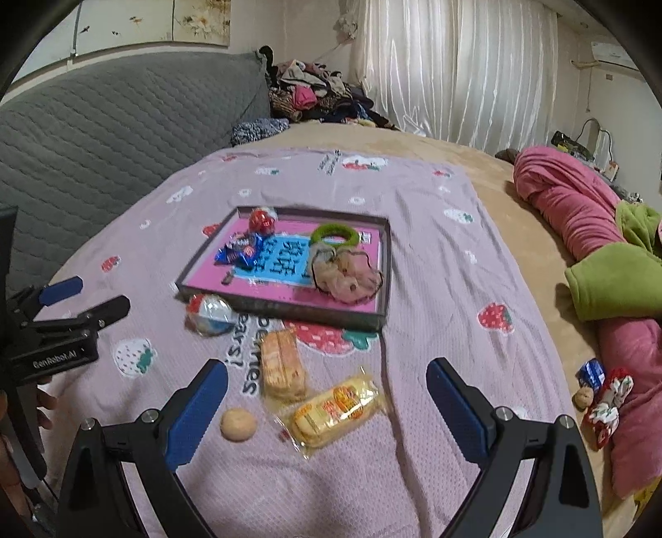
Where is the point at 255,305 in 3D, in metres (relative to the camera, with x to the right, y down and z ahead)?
(-0.097, 0.021, 0.322)

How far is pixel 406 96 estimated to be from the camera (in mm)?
1789

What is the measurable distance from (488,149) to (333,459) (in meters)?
2.992

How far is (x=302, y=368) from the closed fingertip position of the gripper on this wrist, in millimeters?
124

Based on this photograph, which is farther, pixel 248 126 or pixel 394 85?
pixel 394 85

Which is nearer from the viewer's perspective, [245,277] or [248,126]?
[245,277]

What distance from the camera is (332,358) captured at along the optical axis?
28.4 cm

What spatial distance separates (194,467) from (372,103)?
243.3cm

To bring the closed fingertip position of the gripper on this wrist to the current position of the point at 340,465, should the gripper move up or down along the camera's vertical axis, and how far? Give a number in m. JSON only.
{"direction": "down", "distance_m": 0.124}

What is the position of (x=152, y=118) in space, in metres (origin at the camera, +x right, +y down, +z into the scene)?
(-0.654, -0.629, 0.600)

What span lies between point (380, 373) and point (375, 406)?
0.166 feet

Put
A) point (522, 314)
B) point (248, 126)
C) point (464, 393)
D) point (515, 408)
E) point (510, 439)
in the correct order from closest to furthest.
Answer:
point (510, 439) → point (464, 393) → point (515, 408) → point (522, 314) → point (248, 126)

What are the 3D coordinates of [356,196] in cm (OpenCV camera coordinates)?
(6.2, -21.0, 55.2)

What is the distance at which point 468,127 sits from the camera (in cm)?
190.9

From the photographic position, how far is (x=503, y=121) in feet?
5.748

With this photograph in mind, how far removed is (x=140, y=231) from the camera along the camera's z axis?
0.469 metres

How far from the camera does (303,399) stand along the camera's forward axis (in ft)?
0.783

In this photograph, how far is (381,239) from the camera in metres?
0.452

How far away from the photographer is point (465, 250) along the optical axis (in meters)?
0.428

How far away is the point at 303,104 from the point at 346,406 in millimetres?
1781

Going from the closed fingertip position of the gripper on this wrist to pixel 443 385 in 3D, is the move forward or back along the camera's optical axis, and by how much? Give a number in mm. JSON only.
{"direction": "back", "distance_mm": 36}

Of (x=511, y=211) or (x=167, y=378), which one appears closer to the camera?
(x=167, y=378)

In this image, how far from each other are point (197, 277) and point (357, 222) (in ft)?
0.993

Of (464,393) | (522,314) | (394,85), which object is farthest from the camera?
(394,85)

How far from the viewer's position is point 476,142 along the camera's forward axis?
1.998m

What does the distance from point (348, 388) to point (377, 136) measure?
1311mm

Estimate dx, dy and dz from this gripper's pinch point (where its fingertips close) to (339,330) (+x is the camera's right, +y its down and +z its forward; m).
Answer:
(0.012, 0.016, 0.186)
